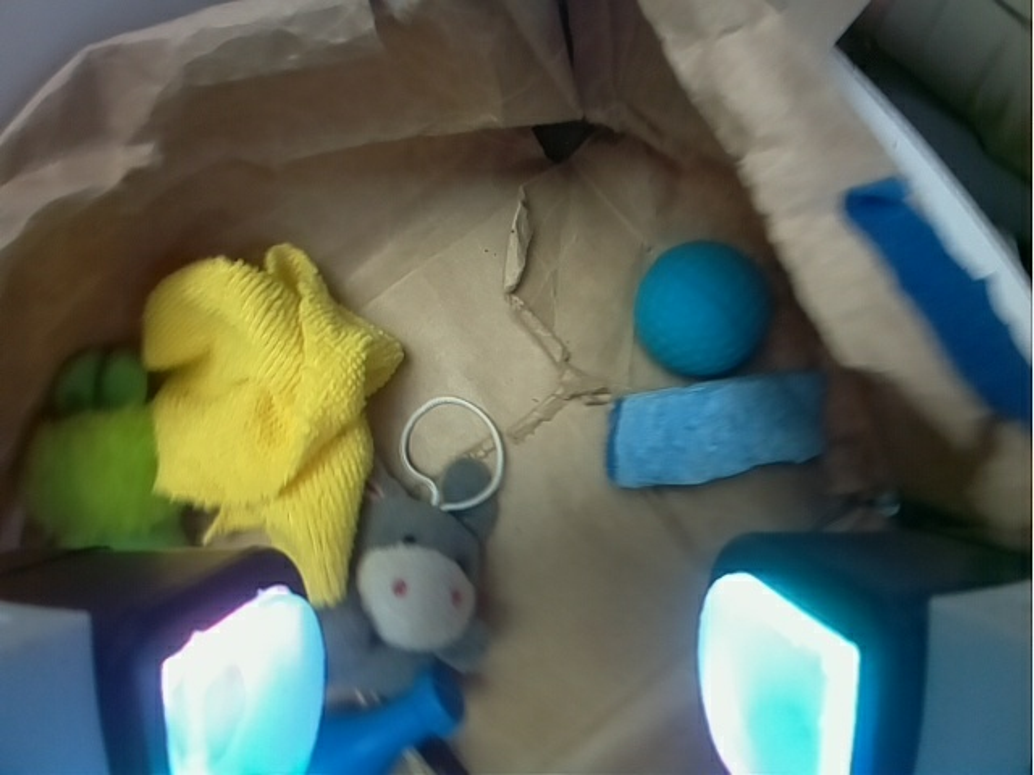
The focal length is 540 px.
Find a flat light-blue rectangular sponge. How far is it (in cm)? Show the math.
Pixel: (718, 428)
Edges: (707, 381), (723, 478)
Size in pixels = √((723 − 707)² + (478 − 381)²) = 98 px
Real size ≈ 2.8 cm
Distance = focal length × real size / size in pixels = 540 × 2.8 / 98 = 15.4 cm
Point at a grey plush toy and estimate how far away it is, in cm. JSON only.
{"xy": [414, 586], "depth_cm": 13.1}
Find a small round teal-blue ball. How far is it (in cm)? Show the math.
Pixel: (700, 307)
Edges: (634, 310), (771, 310)
Size in pixels = 771 − 634 = 137 px
Real size ≈ 4.0 cm
Distance = focal length × real size / size in pixels = 540 × 4.0 / 137 = 15.8 cm
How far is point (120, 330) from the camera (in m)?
0.150
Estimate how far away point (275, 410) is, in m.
0.140
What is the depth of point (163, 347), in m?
0.148
